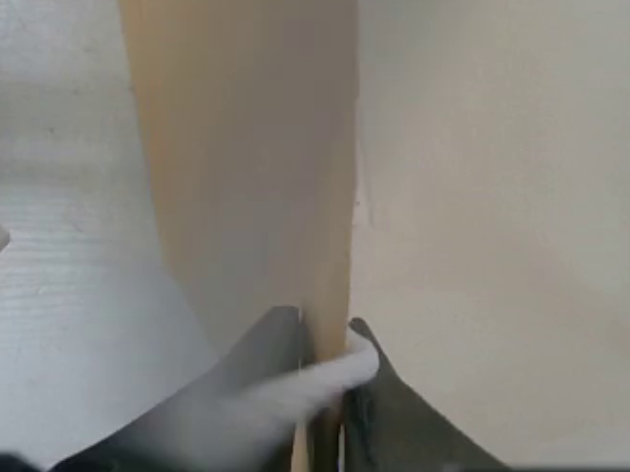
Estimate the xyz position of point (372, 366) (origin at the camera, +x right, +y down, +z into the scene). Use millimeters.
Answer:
(8, 19, 110)

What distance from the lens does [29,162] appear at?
33.7 centimetres

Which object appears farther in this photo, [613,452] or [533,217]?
[613,452]

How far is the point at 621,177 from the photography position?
17.75 inches

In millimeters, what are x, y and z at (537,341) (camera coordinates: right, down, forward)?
(138, 65, 458)

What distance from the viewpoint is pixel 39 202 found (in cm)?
34.2

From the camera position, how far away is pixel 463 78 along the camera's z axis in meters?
0.393

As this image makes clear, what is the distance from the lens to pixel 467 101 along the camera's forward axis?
397 millimetres

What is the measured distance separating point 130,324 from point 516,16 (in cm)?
25.7

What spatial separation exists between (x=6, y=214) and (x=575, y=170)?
0.308 meters

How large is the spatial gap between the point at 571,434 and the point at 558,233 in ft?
0.483

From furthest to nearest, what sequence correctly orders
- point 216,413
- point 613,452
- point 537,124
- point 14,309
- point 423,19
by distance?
point 613,452 → point 537,124 → point 423,19 → point 14,309 → point 216,413

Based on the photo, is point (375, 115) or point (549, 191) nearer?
point (375, 115)

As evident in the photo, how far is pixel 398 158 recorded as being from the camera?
0.392m

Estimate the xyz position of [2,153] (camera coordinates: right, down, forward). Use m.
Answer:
(-0.137, -0.036, 0.332)

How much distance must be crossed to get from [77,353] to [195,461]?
30.9 centimetres

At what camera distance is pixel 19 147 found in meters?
0.334

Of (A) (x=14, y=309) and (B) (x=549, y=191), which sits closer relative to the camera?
(A) (x=14, y=309)

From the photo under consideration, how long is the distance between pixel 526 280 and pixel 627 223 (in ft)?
0.266

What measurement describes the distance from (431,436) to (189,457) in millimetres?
27

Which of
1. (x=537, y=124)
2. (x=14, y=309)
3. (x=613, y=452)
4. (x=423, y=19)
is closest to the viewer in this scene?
(x=14, y=309)

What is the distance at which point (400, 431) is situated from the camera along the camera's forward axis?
0.087 metres

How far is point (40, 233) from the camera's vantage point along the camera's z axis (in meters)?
0.346
